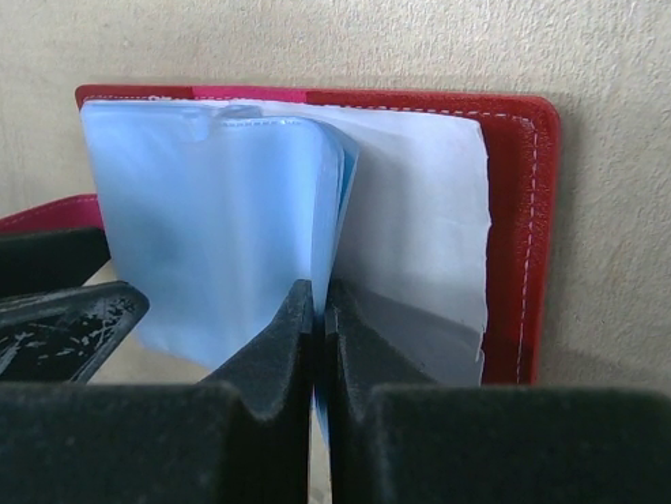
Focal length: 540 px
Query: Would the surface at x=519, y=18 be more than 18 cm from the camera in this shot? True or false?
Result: false
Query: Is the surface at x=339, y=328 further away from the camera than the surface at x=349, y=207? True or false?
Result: false
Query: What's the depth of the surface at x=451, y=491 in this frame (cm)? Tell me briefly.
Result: 3.1 cm.
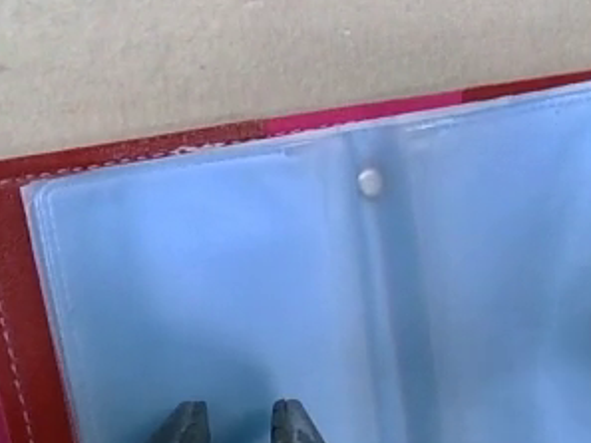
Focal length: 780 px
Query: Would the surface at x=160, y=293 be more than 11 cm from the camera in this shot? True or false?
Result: true
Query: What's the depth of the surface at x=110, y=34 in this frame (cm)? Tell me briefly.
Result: 14.4 cm.
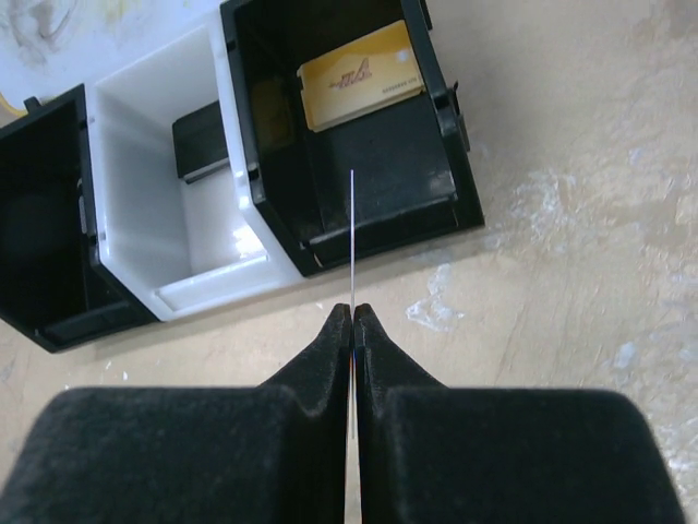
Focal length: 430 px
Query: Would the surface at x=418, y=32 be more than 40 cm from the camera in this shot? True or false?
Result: false
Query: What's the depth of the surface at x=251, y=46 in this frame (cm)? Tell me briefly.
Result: 27.8 cm.
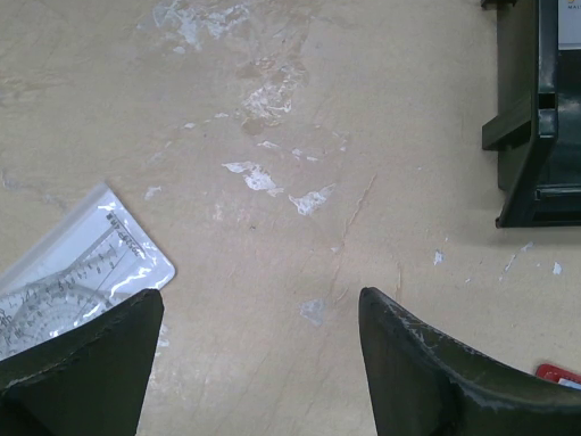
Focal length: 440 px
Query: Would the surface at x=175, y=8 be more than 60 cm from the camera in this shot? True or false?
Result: false
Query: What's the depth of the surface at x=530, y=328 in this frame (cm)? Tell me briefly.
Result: 27.0 cm.
